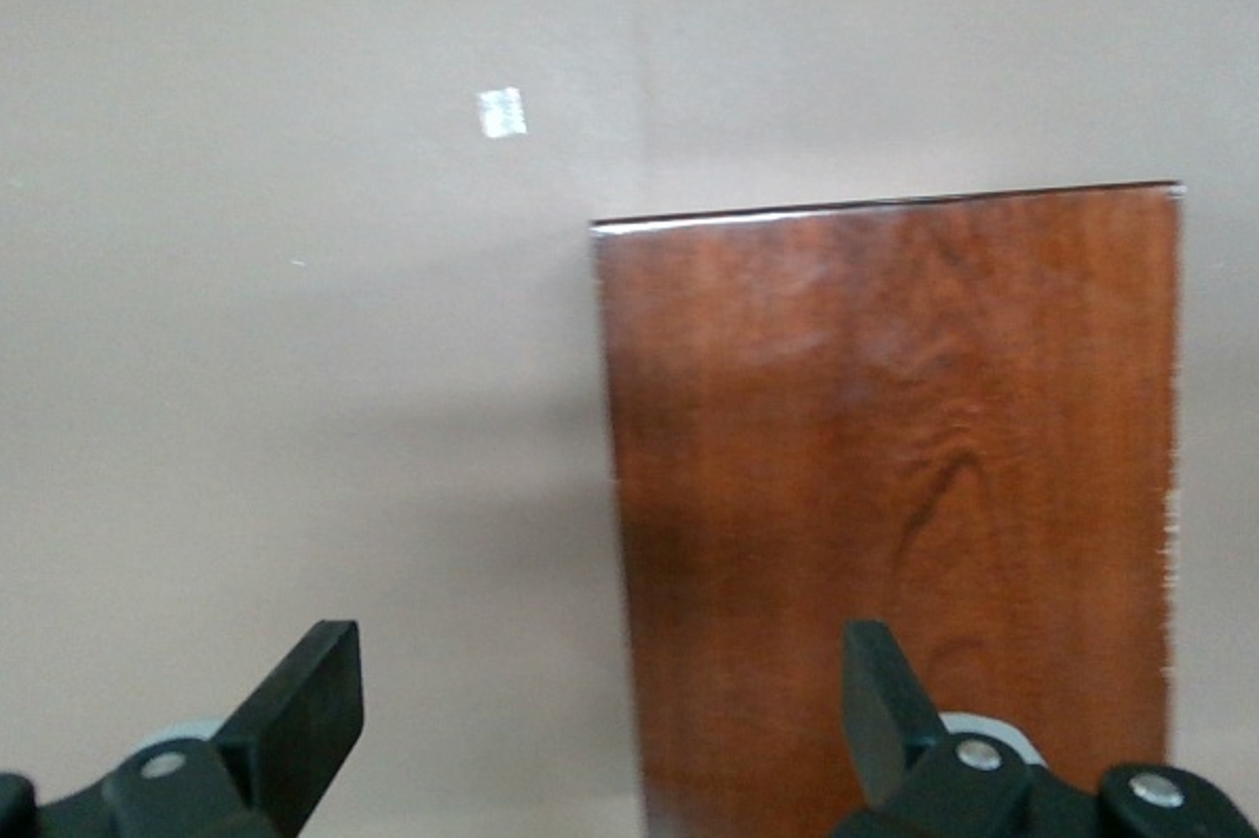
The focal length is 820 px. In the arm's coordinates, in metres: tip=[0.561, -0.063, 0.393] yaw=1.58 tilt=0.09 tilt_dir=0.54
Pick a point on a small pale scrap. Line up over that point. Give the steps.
Small pale scrap: pixel (501, 108)
Going straight down, the gripper lands at: (611, 413)
Error right in the picture: about -0.070 m
Error up in the picture: about 0.154 m
Picture right, in the arm's axes = (cos(yaw), sin(yaw)) = (cos(1.58), sin(1.58)) = (-0.009, 1.000)
Picture up, in the arm's axes = (-sin(yaw), cos(yaw)) = (-1.000, -0.009)
Move = error right * picture right + error up * picture up = -0.070 * (-0.009, 1.000) + 0.154 * (-1.000, -0.009) = (-0.153, -0.071) m
New position = tip + move = (0.561, -0.063) + (-0.153, -0.071) = (0.408, -0.134) m
Length of the move = sqrt((-0.153)^2 + (-0.071)^2) = 0.169 m
Lined up before the move (within 0.02 m)? 0.169 >= 0.02, so no
